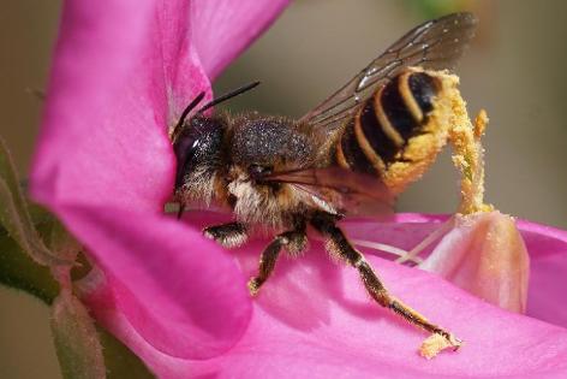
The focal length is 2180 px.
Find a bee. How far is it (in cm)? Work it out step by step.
Location: (327, 155)
Edges: (180, 213), (473, 33)
Apparent size = √((473 - 180)² + (213 - 33)²) = 344 px
True size ≈ 1.4 cm
Distance = focal length × true size / apparent size = 2180 × 1.4 / 344 = 8.9 cm
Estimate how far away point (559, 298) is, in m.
0.104
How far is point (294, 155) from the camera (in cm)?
9.1
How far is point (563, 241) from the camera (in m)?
0.099
